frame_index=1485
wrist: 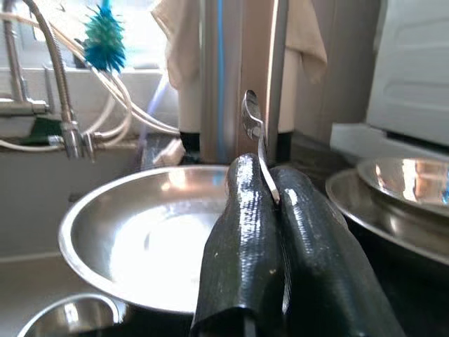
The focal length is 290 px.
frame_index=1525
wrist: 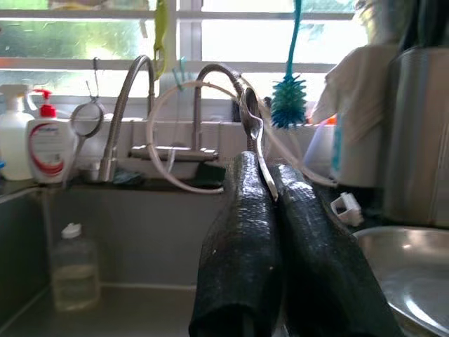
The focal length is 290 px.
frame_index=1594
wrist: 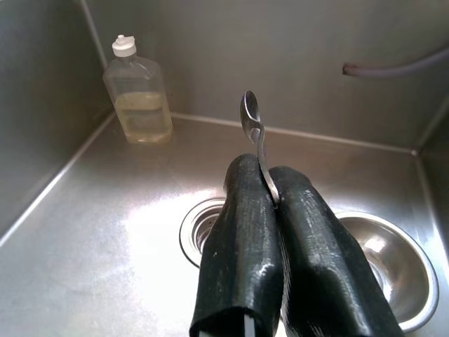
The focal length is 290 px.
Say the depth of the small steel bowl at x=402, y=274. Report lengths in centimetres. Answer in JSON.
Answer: {"answer_cm": 27.9}
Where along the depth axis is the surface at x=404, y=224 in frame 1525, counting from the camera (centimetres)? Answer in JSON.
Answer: {"answer_cm": 36.8}
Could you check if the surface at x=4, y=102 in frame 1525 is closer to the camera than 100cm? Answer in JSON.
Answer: {"answer": true}
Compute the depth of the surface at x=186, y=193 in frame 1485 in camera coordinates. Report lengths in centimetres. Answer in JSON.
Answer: {"answer_cm": 28.1}
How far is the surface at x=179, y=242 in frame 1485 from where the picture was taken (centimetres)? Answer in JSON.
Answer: {"answer_cm": 22.4}
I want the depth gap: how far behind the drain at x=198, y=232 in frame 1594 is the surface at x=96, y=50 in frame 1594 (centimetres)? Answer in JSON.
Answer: {"answer_cm": 8.4}
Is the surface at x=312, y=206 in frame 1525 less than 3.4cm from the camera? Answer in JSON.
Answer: {"answer": false}
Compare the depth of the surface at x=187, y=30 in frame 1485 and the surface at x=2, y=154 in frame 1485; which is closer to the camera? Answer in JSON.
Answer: {"answer": "surface at x=187, y=30 in frame 1485"}
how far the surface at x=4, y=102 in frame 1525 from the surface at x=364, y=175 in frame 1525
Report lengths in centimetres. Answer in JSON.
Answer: {"answer_cm": 73.0}
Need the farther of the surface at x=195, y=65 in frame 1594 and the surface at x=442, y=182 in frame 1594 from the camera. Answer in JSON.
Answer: {"answer": "surface at x=195, y=65 in frame 1594"}
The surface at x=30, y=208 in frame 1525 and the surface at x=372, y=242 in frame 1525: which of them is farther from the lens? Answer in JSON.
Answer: {"answer": "surface at x=30, y=208 in frame 1525"}
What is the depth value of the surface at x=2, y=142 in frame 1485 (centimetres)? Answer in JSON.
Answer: {"answer_cm": 47.0}
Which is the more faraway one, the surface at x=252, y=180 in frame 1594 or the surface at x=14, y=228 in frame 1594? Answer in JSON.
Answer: {"answer": "surface at x=14, y=228 in frame 1594"}
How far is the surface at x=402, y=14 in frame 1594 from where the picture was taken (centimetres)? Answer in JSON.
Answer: {"answer_cm": 31.1}
